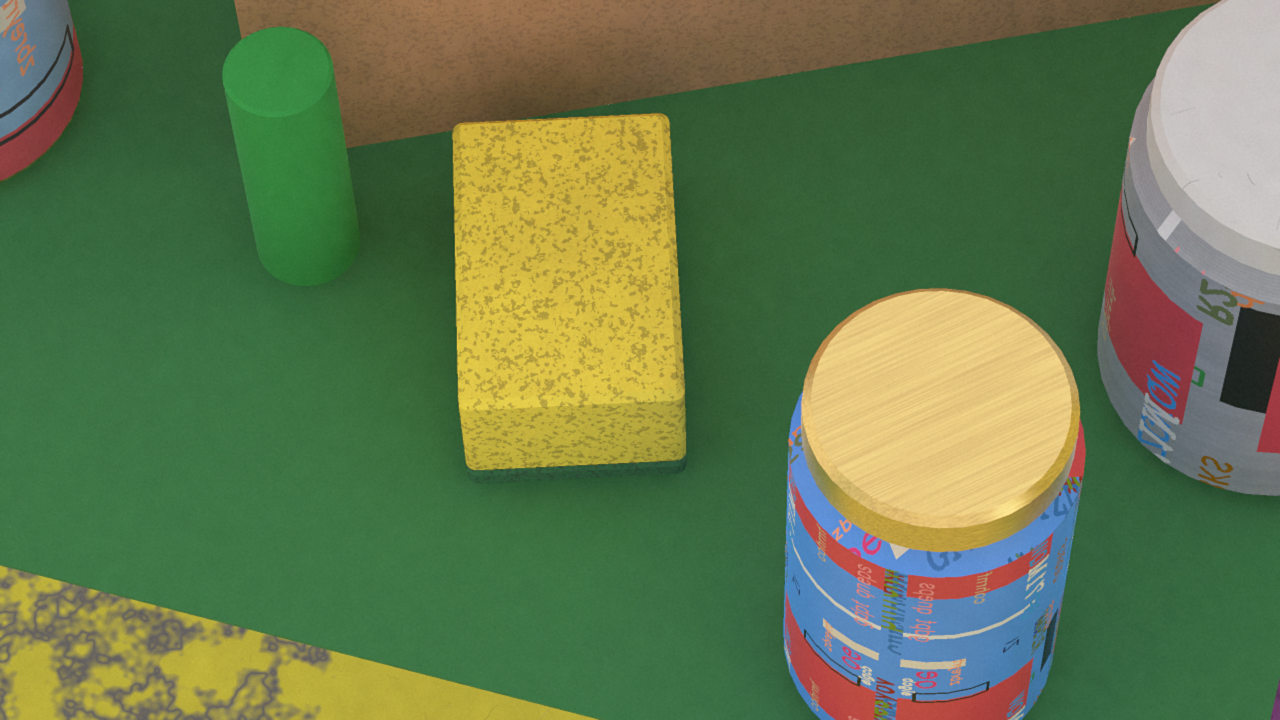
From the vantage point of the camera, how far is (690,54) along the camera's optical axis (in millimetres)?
993

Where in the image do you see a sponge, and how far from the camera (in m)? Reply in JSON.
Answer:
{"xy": [568, 299], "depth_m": 0.926}

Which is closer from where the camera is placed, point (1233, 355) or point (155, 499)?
point (1233, 355)

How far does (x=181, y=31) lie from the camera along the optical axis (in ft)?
3.349

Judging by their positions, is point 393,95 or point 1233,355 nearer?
point 1233,355

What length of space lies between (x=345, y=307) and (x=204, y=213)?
49 millimetres

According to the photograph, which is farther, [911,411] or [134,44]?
[134,44]

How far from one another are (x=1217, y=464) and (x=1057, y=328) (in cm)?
6.4

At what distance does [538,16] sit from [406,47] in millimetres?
36

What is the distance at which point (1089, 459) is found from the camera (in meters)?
0.945

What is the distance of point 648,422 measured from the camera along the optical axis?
3.022ft

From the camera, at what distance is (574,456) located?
0.934 metres

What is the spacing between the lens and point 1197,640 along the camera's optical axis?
918 mm

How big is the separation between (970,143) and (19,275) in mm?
257

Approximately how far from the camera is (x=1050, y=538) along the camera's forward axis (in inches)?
32.31

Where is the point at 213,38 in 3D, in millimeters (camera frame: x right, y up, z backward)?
(-118, 89, -1019)

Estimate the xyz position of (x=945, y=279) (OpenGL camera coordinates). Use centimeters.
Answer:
(8.1, 2.1, -97.4)

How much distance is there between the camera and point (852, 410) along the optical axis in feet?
2.669
